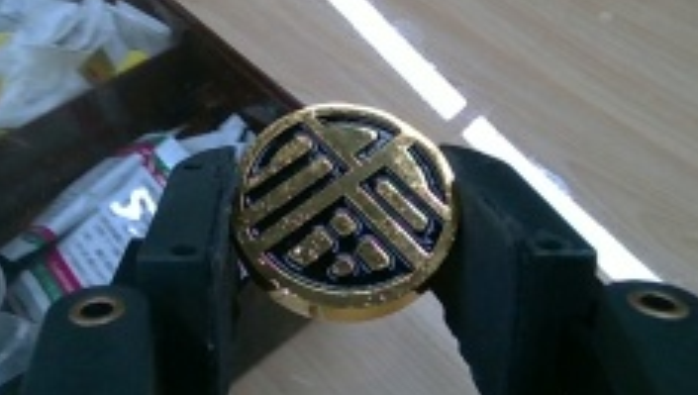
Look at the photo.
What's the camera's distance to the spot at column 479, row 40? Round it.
Approximately 38 cm.
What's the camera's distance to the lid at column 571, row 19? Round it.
Approximately 39 cm.
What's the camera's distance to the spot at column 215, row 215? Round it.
Approximately 8 cm.
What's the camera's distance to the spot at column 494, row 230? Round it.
Approximately 8 cm.
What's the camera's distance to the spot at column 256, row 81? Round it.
Approximately 27 cm.
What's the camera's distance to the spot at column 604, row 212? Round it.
Approximately 30 cm.
